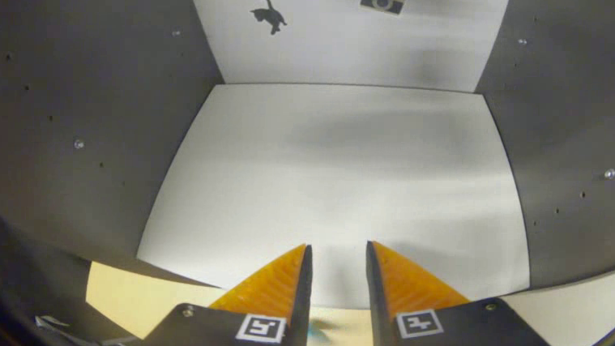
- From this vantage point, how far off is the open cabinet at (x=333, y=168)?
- Approximately 23.9 cm
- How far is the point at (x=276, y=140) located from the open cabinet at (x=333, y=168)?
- Approximately 6.8 cm
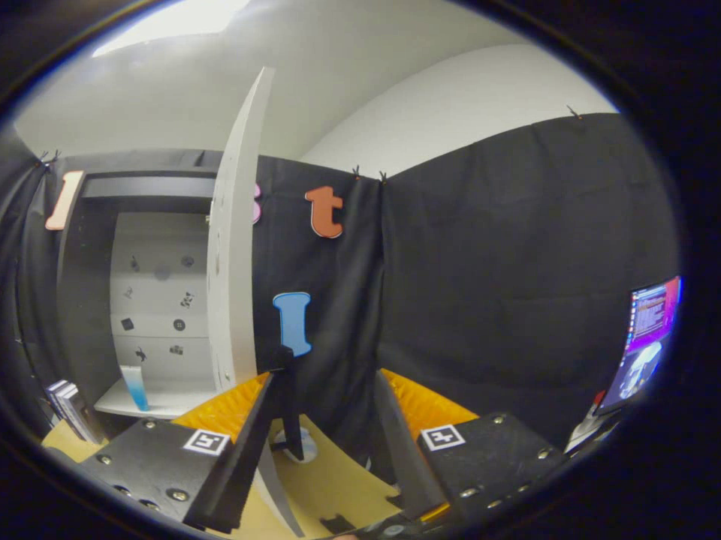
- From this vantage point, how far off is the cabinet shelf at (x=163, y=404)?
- Approximately 36.9 cm
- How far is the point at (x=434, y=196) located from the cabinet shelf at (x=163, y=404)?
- Approximately 122.0 cm
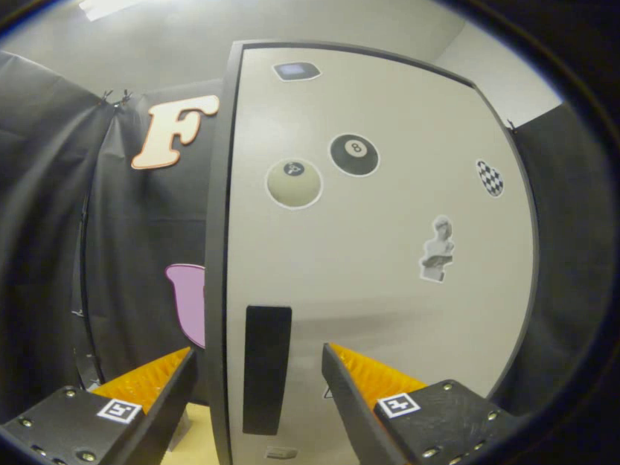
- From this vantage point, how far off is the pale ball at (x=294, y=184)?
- Approximately 19.3 cm
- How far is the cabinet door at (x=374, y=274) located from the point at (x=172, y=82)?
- Approximately 105.5 cm
